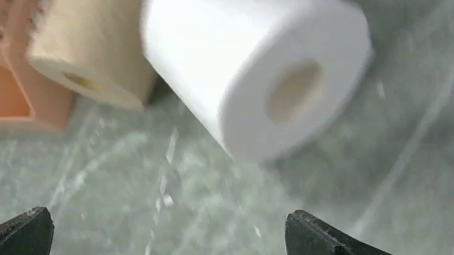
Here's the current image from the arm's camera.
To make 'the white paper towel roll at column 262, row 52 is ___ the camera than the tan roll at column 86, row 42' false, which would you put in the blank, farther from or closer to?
farther from
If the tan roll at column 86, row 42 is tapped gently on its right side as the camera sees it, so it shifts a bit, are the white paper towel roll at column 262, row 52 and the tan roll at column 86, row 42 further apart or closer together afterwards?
further apart
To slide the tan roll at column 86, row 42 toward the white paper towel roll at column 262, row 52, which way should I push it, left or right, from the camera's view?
right
